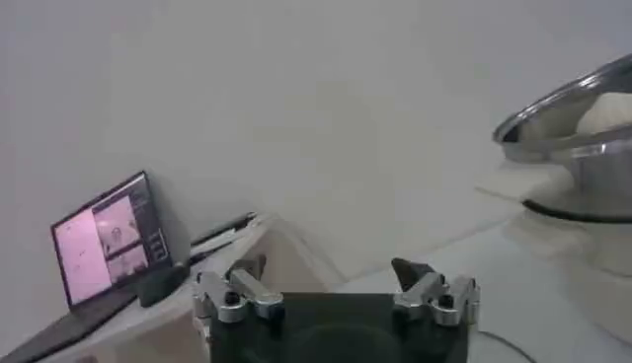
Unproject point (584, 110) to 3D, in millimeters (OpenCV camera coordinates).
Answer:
(333, -93, 403)

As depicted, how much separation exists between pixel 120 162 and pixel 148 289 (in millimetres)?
470

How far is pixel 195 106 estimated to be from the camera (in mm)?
765

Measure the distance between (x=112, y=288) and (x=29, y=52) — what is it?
26.22 inches

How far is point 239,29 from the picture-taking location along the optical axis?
70.5 centimetres

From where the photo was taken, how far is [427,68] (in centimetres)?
62.5

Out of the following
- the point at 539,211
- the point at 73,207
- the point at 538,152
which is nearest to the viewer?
the point at 538,152

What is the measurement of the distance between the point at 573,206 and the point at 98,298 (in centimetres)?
99.5

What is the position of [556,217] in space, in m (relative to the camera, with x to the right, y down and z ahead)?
(0.214, 0.028, 0.289)

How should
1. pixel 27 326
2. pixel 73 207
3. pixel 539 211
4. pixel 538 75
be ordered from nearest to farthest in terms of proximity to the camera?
pixel 539 211 → pixel 538 75 → pixel 73 207 → pixel 27 326

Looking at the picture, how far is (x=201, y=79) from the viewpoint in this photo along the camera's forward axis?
0.749 metres

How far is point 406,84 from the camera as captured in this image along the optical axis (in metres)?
0.640

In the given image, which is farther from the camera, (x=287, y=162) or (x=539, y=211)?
(x=287, y=162)

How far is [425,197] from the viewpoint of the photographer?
66.5 centimetres

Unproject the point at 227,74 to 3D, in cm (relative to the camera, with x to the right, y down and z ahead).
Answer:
(-20.1, -25.0, 73.0)

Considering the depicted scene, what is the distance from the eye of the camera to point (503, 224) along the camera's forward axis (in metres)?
0.630

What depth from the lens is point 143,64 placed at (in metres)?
0.783

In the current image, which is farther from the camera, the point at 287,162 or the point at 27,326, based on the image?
the point at 27,326

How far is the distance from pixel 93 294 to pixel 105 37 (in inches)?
25.71

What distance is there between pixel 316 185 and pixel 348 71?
24.8 cm

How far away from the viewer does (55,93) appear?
86.6 cm

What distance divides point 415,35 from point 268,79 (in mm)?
312

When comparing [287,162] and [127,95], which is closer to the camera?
[287,162]
